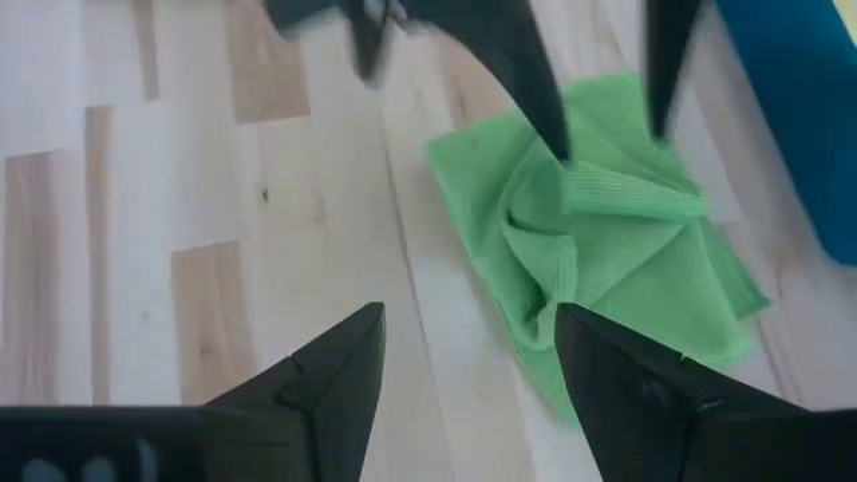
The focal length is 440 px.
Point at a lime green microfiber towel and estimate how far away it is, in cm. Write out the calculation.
Position in the image: (591, 233)
Edge pixels: (492, 295), (701, 193)
Size in pixels = √((701 - 492)² + (295 - 193)²) = 233 px
Physical size ≈ 13.4 cm
Depth = focal length × physical size / size in pixels = 440 × 13.4 / 233 = 25.3 cm
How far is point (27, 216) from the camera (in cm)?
24.3
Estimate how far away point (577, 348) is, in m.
0.092
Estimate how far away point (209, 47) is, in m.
0.279
